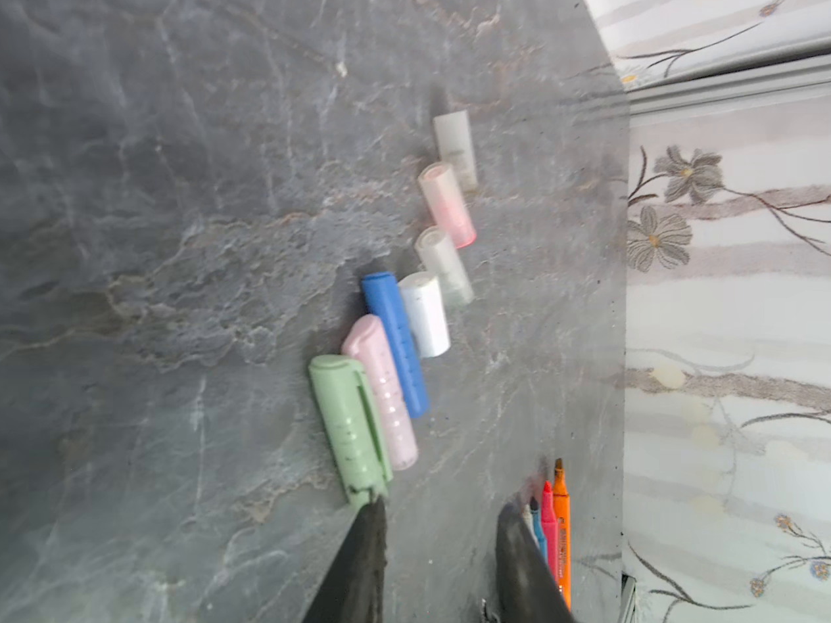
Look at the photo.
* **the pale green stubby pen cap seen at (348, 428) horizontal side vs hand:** Left
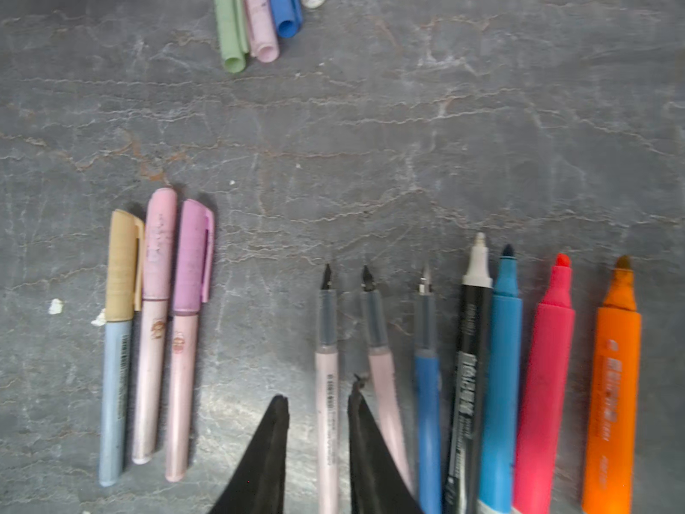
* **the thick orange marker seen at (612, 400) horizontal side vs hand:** Right
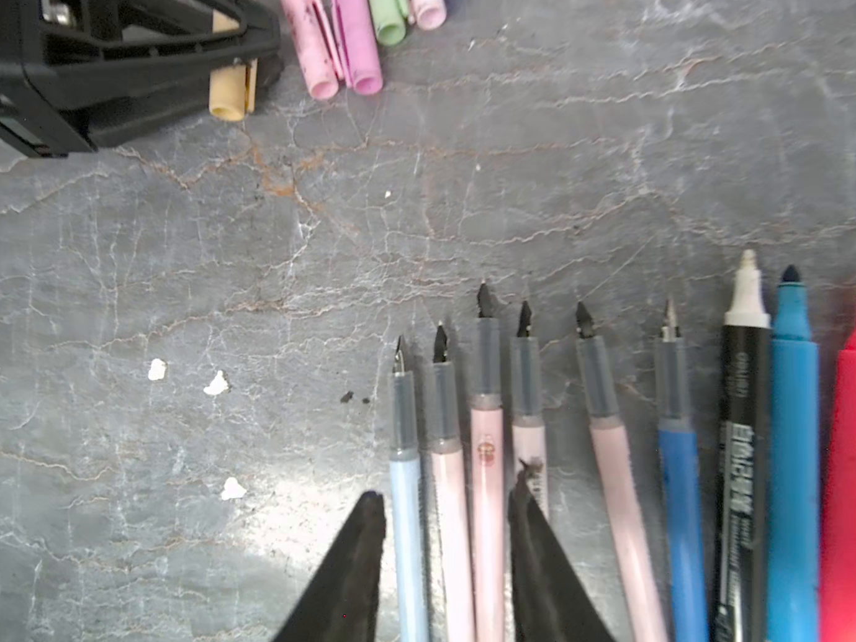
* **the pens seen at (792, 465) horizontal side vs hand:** Right
